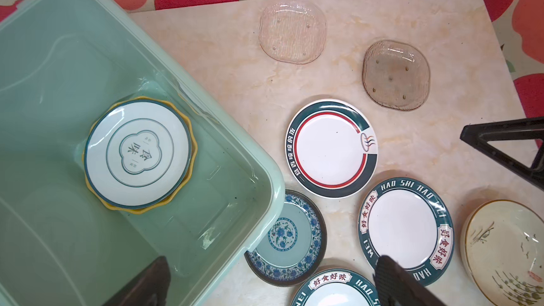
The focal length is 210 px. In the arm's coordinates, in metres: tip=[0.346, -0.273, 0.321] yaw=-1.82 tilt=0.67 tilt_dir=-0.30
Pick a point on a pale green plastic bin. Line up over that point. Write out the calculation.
Pale green plastic bin: pixel (68, 58)
Spot straight below the gripper: (266, 226)
Gap right in the image: about -0.278 m
Gap up in the image: about 0.204 m
Image right, in the arm's axes = (cos(yaw), sin(yaw)) = (cos(-1.82), sin(-1.82)) = (-0.247, -0.969)
Image up, in the arm's axes = (-sin(yaw), cos(yaw)) = (0.969, -0.247)
Move = gap right * image right + gap up * image up = -0.278 * (-0.247, -0.969) + 0.204 * (0.969, -0.247) = (0.266, 0.219) m
New position = tip + move = (0.346, -0.273) + (0.266, 0.219) = (0.612, -0.054) m
Length of the move = sqrt(0.266^2 + 0.219^2) = 0.345 m
Lined up before the move (within 0.02 m)? 0.345 >= 0.02, so no
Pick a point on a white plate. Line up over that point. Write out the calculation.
White plate: pixel (137, 151)
Spot straight below the gripper: (266, 226)
Gap right in the image: about -0.228 m
Gap up in the image: about 0.098 m
Image right, in the arm's axes = (cos(yaw), sin(yaw)) = (cos(-1.82), sin(-1.82)) = (-0.247, -0.969)
Image up, in the arm's axes = (-sin(yaw), cos(yaw)) = (0.969, -0.247)
Move = gap right * image right + gap up * image up = -0.228 * (-0.247, -0.969) + 0.098 * (0.969, -0.247) = (0.151, 0.197) m
New position = tip + move = (0.346, -0.273) + (0.151, 0.197) = (0.497, -0.076) m
Length of the move = sqrt(0.151^2 + 0.197^2) = 0.248 m
Lined up before the move (within 0.02 m)? 0.248 >= 0.02, so no
